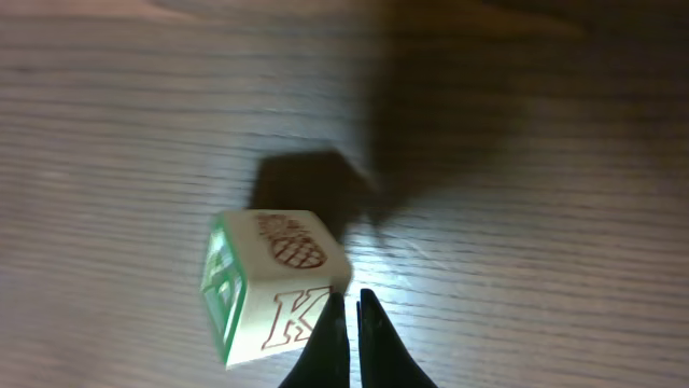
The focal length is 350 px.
Q1. what is distance between the spot at (x=98, y=24) and the spot at (x=366, y=93)
(in inches) No need to be exact.
A1. Approximately 3 inches

Q2. Please tell me the depth of the spot at (x=609, y=347) as seen from the camera. (in inches) No need to be exact.
A2. Approximately 5 inches

Q3. Which is nearest the camera out of the spot at (x=624, y=202) and the spot at (x=328, y=331)?
A3. The spot at (x=328, y=331)

Q4. The spot at (x=98, y=24) is how far from the camera? (in inches) No need to be exact.
A4. Approximately 4 inches

Q5. What's the z-distance of the spot at (x=366, y=93) from the camera? (in inches) No need to be exact.
A5. Approximately 4 inches

Q6. In this image, which is closer: the spot at (x=82, y=23) or the spot at (x=106, y=341)?
A6. The spot at (x=82, y=23)

